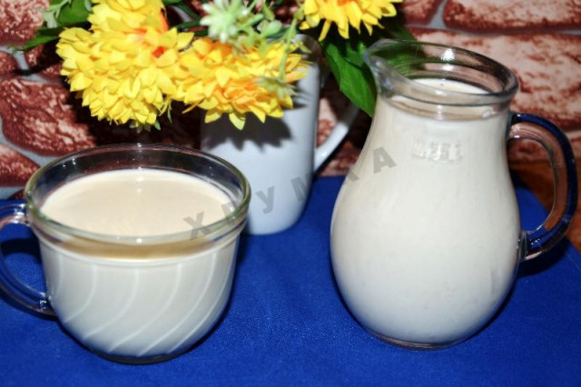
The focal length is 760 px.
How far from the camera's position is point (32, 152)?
2.86 feet

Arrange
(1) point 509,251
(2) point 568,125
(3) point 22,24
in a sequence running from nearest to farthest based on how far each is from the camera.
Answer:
(1) point 509,251 → (3) point 22,24 → (2) point 568,125

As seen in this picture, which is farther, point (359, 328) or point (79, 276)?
point (359, 328)

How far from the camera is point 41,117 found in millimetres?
853

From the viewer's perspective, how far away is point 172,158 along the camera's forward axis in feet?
2.31

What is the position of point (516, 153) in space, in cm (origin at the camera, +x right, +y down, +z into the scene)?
(30, -5, 101)

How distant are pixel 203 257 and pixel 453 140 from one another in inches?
8.3

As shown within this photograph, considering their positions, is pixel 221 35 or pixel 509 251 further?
pixel 509 251

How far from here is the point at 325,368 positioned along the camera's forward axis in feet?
2.12

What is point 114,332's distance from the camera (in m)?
0.60

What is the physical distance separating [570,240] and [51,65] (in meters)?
0.61

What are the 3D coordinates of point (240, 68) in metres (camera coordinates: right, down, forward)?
(-0.04, -0.10, 0.59)

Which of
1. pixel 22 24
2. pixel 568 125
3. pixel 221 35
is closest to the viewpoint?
pixel 221 35

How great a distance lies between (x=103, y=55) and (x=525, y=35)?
544 mm

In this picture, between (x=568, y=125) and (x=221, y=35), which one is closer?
(x=221, y=35)

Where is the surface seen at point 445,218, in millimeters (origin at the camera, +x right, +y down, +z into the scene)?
(120, 19, 590)

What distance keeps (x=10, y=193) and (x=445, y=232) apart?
21.4 inches

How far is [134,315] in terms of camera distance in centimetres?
58

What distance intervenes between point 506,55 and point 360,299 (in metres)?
0.43

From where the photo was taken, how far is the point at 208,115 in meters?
0.64

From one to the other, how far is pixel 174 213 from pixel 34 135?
31 centimetres

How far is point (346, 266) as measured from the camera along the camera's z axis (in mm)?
644

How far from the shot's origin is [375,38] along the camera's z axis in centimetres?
71
